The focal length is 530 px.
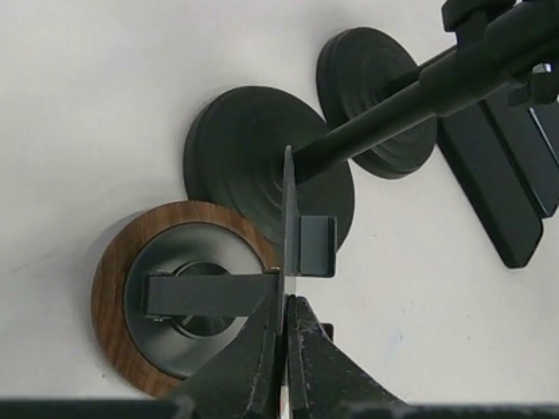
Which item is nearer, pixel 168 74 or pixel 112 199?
pixel 112 199

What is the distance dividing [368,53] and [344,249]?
0.142 m

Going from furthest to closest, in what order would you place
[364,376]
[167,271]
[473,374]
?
[473,374]
[167,271]
[364,376]

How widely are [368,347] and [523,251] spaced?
0.681 feet

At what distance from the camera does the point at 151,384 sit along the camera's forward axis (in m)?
0.221

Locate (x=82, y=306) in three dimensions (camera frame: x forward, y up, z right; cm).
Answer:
(22.5, -4.2, -8.5)

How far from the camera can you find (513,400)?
40.1 cm

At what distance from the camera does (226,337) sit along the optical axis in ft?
0.795

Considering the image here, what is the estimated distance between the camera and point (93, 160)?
248 mm

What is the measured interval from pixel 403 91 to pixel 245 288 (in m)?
0.114

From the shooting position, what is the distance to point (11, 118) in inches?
9.08

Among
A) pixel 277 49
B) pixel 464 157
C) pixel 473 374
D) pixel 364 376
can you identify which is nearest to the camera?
pixel 364 376

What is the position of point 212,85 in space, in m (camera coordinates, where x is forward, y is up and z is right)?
(0.304, 0.070, -0.037)

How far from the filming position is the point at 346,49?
1.192 ft

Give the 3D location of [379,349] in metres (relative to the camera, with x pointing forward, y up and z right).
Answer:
(0.327, -0.089, 0.063)

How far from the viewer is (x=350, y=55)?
0.363 meters

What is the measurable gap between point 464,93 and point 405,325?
0.608ft

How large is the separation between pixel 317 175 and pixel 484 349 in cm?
21.6

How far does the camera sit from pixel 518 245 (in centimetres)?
44.7

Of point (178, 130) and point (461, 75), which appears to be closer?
point (461, 75)

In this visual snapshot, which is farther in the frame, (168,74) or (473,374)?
(473,374)

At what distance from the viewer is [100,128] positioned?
0.836ft

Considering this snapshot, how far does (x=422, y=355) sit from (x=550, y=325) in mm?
189
